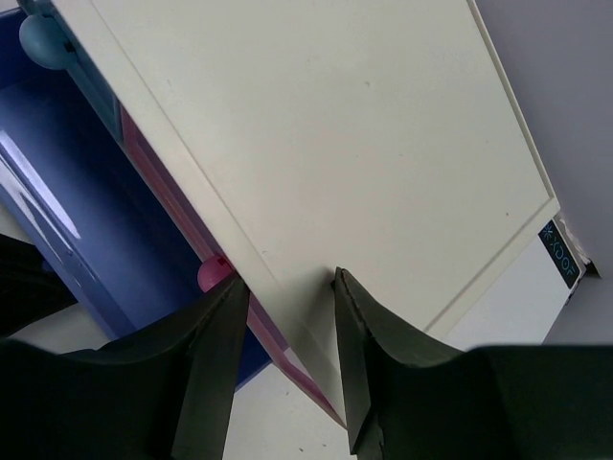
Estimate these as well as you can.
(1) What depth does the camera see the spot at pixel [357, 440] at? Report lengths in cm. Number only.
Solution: 9
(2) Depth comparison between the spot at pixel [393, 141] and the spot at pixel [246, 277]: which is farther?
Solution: spot at pixel [393, 141]
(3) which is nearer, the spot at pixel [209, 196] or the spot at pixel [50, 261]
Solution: spot at pixel [209, 196]
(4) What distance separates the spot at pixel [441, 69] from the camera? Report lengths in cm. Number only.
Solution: 17
